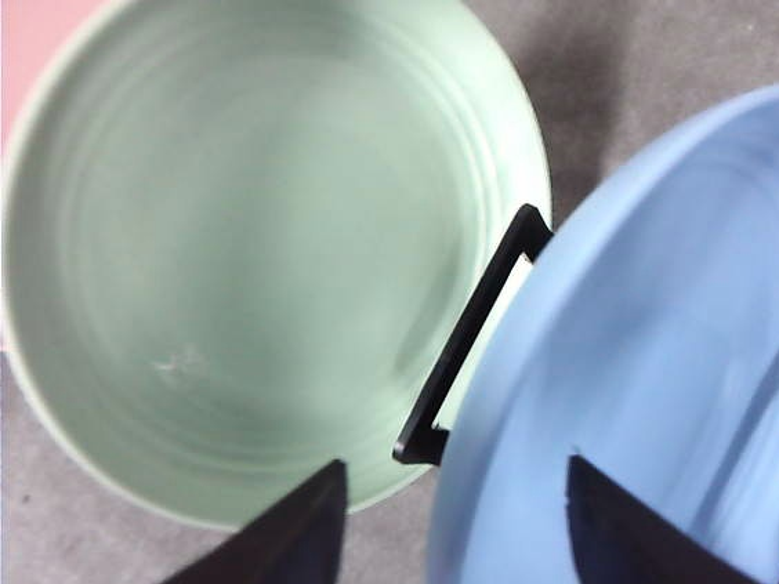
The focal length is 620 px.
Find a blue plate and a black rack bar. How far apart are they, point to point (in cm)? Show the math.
Blue plate: pixel (691, 387), depth ≈ 19.5 cm
Black rack bar: pixel (464, 338), depth ≈ 22.4 cm
Offset across the image ≈ 7.2 cm
Depth offset = 22.4 - 19.5 = 2.9 cm
Total distance = sqrt(offset across the image^2 + depth offset^2) = sqrt(7.2^2 + 2.9^2) = 7.8 cm
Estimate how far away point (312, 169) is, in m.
0.222
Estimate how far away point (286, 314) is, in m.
0.231
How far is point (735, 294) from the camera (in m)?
0.187
